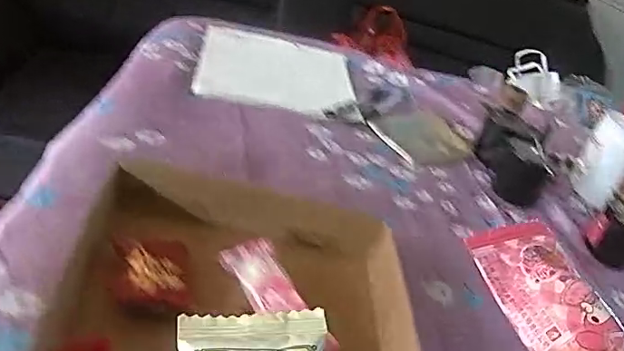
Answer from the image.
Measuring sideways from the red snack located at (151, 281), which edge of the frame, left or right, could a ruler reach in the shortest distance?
Left.
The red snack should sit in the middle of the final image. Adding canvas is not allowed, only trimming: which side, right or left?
Right.
